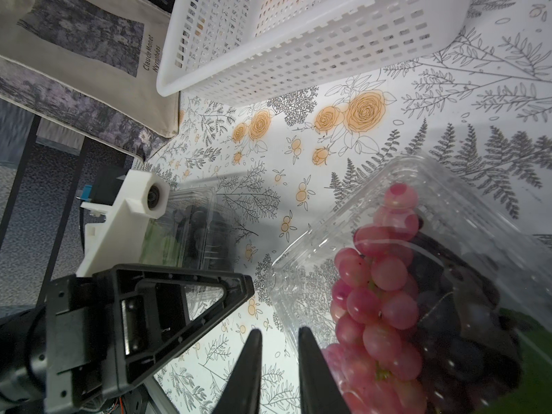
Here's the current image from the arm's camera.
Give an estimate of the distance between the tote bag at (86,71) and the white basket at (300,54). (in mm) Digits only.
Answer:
423
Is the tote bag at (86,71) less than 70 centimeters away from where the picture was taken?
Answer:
Yep.
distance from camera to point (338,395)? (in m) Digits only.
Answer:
0.062
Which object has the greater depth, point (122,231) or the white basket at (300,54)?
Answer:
white basket at (300,54)
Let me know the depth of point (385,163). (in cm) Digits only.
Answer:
20.2
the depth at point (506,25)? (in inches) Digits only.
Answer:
6.7
